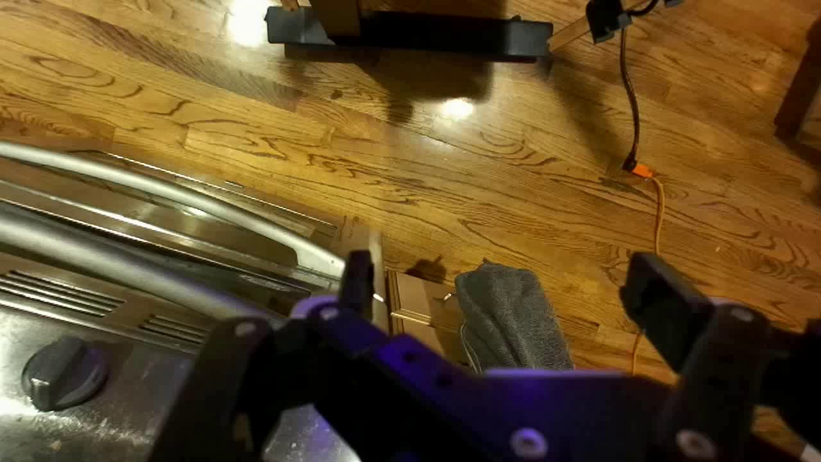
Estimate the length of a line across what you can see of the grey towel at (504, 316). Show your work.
True span ~ 14.6 cm
Opposite edges: (464, 322), (552, 311)
Span in pixels = sqrt((552 - 464)**2 + (322 - 311)**2) = 89 px
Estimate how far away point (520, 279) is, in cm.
81.4
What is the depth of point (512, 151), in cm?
125.4
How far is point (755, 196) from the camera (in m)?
1.322
